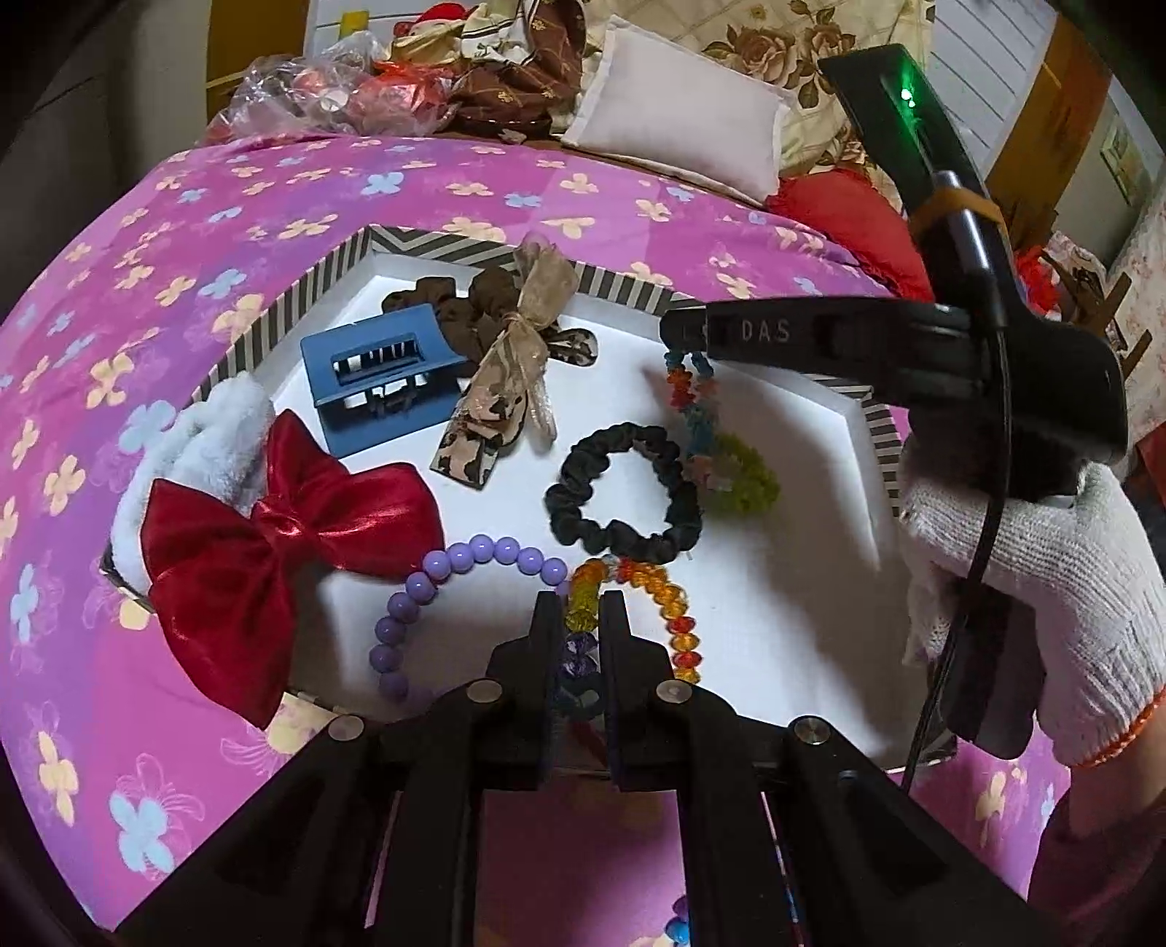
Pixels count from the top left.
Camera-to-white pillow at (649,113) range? 57 cm
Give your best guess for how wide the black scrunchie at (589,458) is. 6 cm
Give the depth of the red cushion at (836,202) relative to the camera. 56 cm
